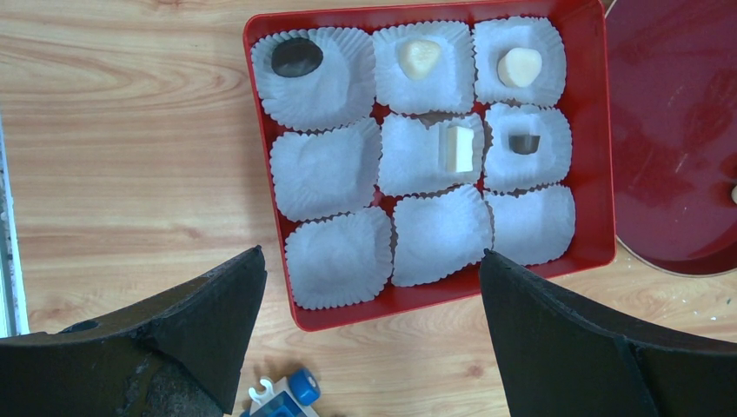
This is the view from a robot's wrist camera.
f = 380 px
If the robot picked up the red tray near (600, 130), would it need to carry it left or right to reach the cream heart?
left
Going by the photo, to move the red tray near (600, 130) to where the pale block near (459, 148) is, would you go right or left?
left
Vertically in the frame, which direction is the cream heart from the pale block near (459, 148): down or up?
up
